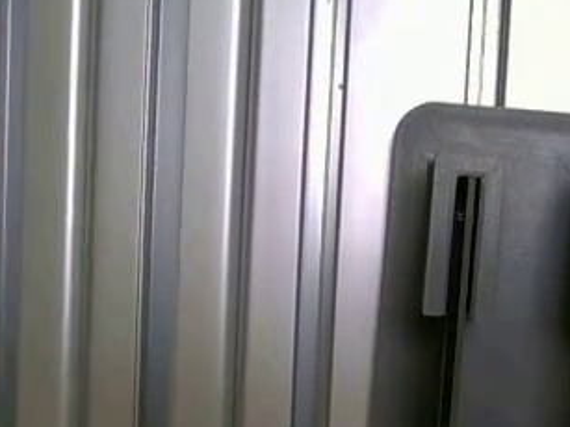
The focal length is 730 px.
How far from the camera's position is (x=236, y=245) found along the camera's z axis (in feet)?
0.63

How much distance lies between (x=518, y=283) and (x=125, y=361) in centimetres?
10.2

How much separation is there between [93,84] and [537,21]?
11.3 centimetres

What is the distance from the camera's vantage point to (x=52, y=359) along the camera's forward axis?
0.639 feet

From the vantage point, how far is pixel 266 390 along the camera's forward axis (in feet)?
0.61

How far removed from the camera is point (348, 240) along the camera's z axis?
0.605 ft

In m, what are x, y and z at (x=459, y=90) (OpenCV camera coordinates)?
(0.044, -0.031, 0.184)

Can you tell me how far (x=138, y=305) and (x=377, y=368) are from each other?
0.208 ft

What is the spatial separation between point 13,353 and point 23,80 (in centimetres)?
7.0

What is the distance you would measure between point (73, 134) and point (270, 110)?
0.05 meters

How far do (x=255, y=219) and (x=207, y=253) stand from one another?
0.59 inches

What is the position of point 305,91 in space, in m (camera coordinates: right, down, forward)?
(0.006, -0.030, 0.191)

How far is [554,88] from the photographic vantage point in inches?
7.10

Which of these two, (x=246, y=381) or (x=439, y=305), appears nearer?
(x=439, y=305)

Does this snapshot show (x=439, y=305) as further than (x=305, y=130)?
No

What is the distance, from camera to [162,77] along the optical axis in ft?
0.65

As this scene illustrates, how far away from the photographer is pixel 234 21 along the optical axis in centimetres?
19.4

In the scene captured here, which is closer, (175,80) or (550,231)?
(550,231)

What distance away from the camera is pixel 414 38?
0.19 metres

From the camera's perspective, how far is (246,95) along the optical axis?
194 millimetres

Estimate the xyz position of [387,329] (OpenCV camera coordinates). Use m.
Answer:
(0.025, 0.029, 0.178)
